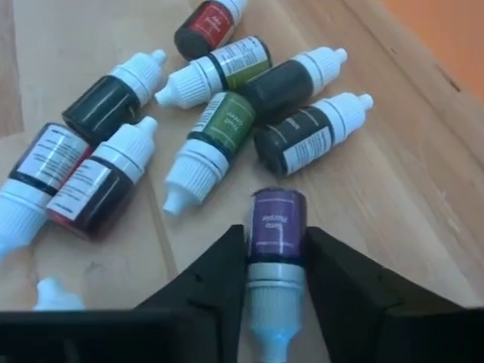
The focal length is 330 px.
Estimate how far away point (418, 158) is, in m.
0.13
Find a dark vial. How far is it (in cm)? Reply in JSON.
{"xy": [88, 203], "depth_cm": 10.1}
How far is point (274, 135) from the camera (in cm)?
11.0
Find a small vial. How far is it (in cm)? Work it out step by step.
Location: (294, 141)
Edge pixels: (305, 107), (326, 152)
Apparent span = √((326 - 305)² + (152 - 107)²) = 50 px
Physical span ≈ 1.7 cm
Distance = focal length × physical span / apparent span = 330 × 1.7 / 50 = 11.2 cm
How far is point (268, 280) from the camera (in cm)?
9.1
